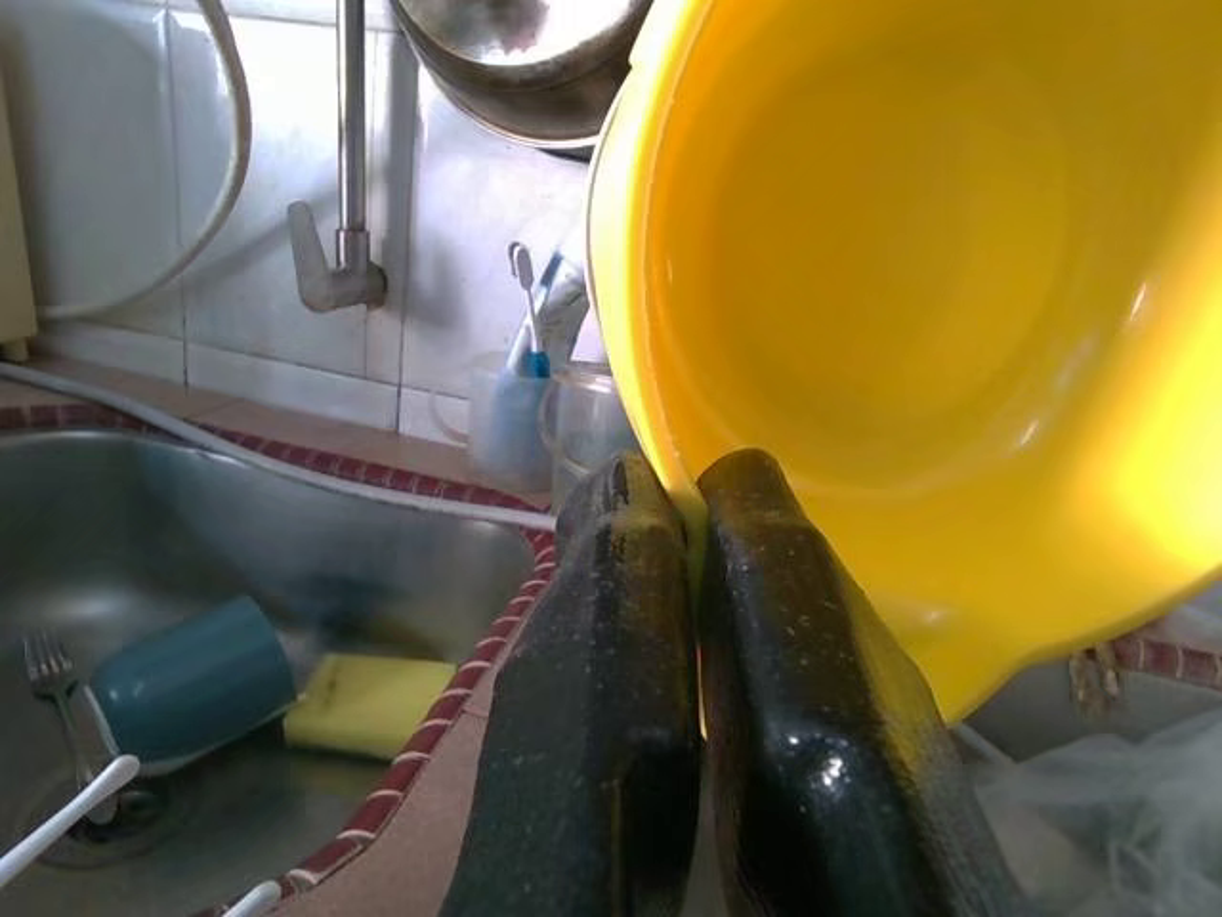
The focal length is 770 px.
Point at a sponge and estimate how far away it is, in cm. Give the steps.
Position in the image: (363, 705)
Edge pixels: (364, 753), (372, 658)
Span in the image = √((372 - 364)² + (753 - 658)²) = 95 px
Physical span ≈ 6.1 cm
Depth = focal length × physical span / span in the image = 770 × 6.1 / 95 = 49.4 cm
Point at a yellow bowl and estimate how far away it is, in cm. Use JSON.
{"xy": [905, 237], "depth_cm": 14.1}
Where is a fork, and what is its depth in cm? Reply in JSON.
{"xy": [48, 663], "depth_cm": 50.4}
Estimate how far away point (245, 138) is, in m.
0.468
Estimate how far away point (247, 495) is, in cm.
50.5
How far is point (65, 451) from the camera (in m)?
0.512
